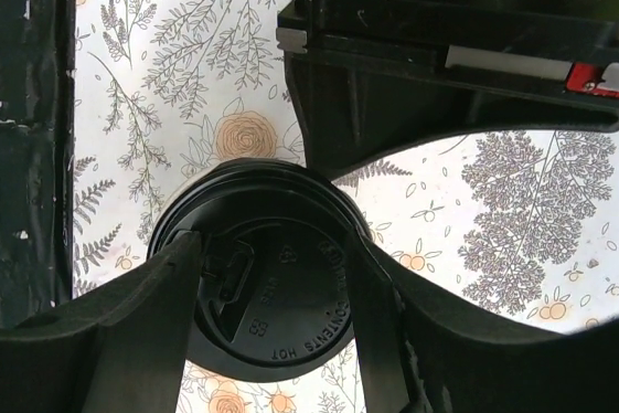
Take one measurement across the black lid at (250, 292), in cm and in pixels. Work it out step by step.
True size ≈ 8.6 cm
Endpoints: (238, 378), (270, 160)
Apparent size = √((270 − 238)² + (378 − 160)²) = 220 px
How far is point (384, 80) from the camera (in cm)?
14.7
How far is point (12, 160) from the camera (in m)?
0.290
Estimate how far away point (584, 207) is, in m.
0.266
